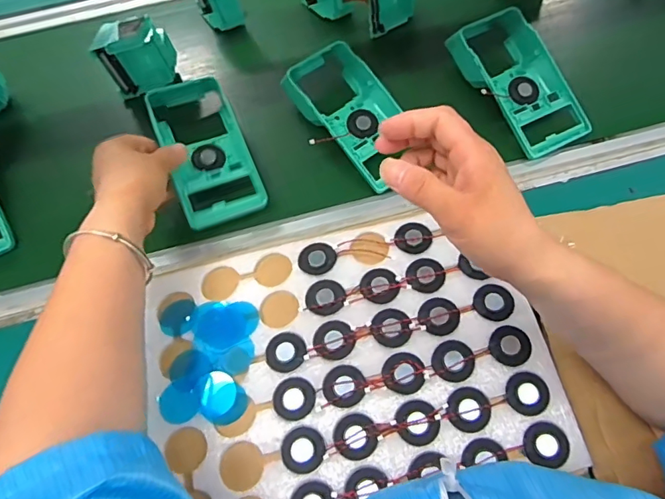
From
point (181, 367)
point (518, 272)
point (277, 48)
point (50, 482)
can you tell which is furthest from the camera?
point (277, 48)

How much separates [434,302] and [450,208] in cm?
14.4

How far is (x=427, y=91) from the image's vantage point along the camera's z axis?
61.0 cm

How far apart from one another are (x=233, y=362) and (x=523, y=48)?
19.40 inches

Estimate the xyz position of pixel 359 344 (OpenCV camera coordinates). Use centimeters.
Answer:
(2.3, 7.9, 39.5)

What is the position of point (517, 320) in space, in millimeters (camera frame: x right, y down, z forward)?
(156, 60, 388)

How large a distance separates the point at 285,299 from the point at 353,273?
64mm

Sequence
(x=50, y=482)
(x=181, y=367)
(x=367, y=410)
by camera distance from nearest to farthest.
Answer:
1. (x=50, y=482)
2. (x=367, y=410)
3. (x=181, y=367)

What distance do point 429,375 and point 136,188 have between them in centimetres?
28.0

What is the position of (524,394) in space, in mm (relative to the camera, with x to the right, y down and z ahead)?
(152, 115, 361)

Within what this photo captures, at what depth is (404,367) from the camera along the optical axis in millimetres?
380

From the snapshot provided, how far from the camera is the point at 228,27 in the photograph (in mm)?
672

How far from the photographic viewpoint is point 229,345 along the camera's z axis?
413 millimetres

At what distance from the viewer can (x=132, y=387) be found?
330 mm

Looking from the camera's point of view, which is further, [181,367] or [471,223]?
[181,367]

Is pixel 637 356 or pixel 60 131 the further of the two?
pixel 60 131

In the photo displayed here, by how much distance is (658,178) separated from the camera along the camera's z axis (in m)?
0.486

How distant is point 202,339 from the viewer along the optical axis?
419mm

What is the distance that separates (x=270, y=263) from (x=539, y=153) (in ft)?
1.037

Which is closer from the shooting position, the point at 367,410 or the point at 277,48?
the point at 367,410

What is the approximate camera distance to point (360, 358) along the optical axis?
389mm

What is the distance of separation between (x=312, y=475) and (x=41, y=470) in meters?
0.177

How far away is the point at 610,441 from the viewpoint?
1.215 feet
